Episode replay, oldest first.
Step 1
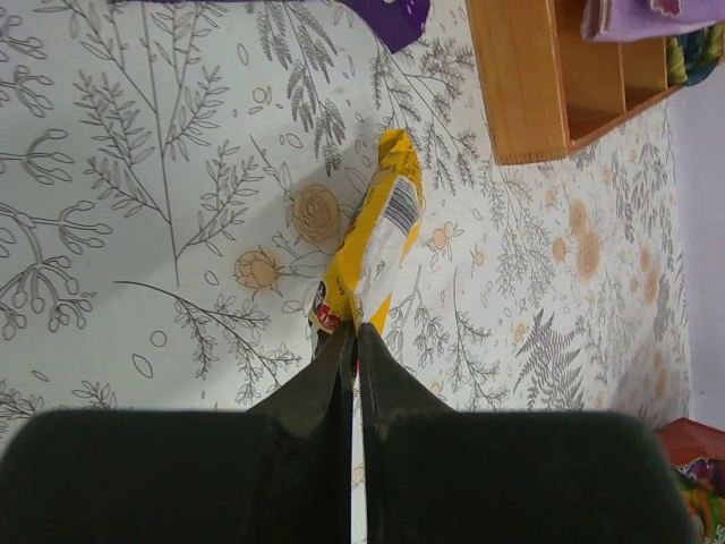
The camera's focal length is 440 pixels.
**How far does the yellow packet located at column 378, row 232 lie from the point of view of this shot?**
About 158 mm

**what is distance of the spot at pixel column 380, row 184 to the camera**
About 182 mm

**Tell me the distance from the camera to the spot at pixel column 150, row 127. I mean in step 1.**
About 158 mm

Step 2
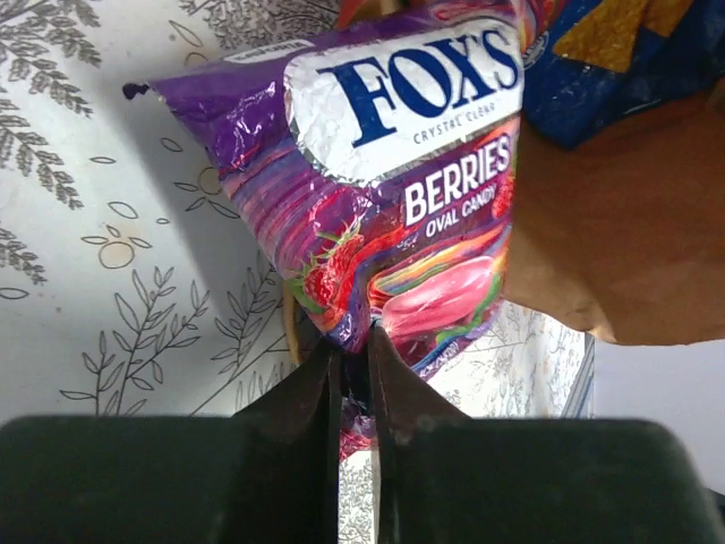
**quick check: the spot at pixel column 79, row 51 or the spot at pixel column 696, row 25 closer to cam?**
The spot at pixel column 79, row 51

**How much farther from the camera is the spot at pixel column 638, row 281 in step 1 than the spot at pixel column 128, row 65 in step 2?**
371 mm

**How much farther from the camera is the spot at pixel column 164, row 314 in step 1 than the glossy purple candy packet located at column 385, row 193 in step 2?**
57 mm

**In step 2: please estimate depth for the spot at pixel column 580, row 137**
About 352 mm

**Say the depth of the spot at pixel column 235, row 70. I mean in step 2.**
About 94 mm

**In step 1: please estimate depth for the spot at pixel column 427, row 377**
About 268 mm

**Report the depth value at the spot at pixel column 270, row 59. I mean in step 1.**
About 185 mm

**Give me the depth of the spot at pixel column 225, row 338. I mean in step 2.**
About 133 mm

